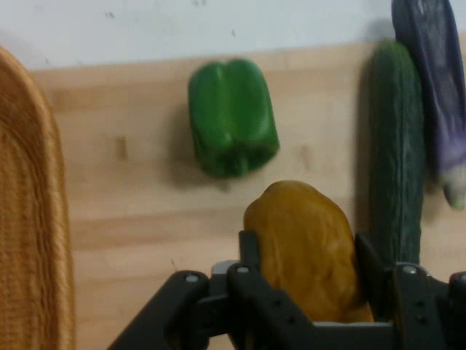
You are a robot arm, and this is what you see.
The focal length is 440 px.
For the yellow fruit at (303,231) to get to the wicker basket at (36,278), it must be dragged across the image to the left.
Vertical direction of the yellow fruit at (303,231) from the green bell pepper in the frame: down
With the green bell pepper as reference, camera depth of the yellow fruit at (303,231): closer.
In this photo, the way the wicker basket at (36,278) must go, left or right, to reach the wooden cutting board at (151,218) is right.
